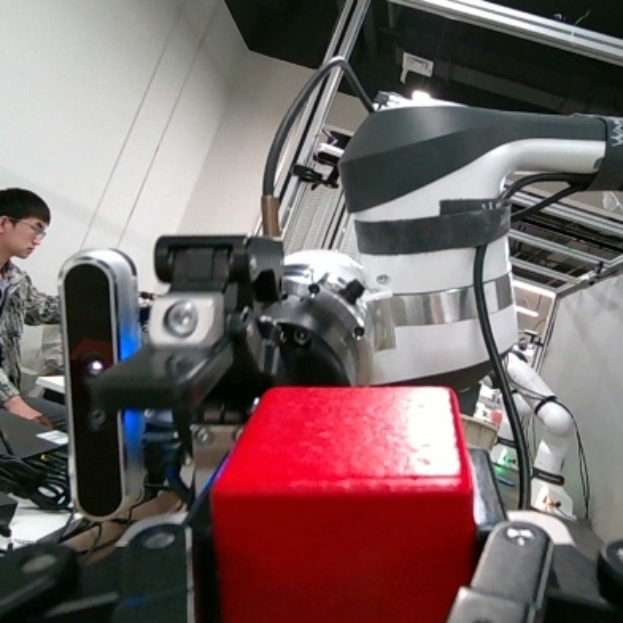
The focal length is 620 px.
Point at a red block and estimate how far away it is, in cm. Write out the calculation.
Location: (342, 499)
Edges: (212, 505), (471, 505)
Span in pixels = 471 - 212 = 259 px
Actual span ~ 4.6 cm
Distance = focal length * actual span / span in pixels = 620 * 4.6 / 259 = 11.0 cm
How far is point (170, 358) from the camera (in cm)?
19.7
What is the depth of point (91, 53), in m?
3.267
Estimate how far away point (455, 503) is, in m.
0.109
